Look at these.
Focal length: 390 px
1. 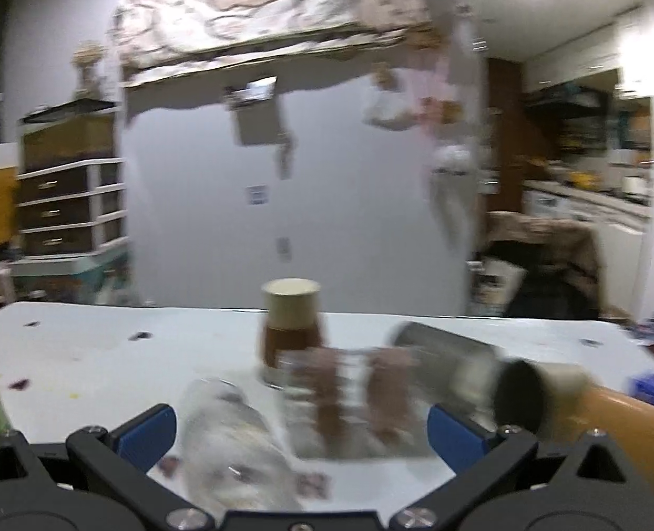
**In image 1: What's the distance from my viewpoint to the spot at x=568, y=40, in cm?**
194.3

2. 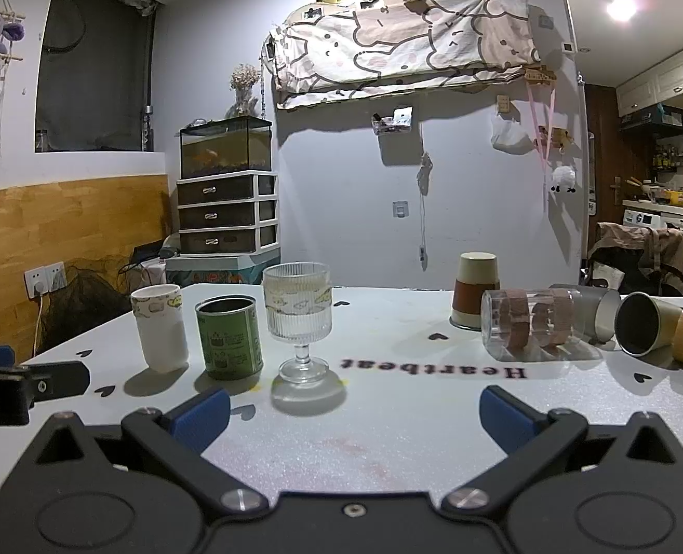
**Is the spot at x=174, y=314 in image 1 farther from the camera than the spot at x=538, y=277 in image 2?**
No

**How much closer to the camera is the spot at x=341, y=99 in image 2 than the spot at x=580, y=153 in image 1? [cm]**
135.9

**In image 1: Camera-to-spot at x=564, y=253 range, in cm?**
107.9

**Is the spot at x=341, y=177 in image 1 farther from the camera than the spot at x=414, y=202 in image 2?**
No

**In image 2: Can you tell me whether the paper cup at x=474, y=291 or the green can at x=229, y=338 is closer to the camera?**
green can

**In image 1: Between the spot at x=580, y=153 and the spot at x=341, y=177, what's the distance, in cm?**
259.8

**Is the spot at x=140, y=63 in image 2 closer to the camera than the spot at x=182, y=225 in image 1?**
No

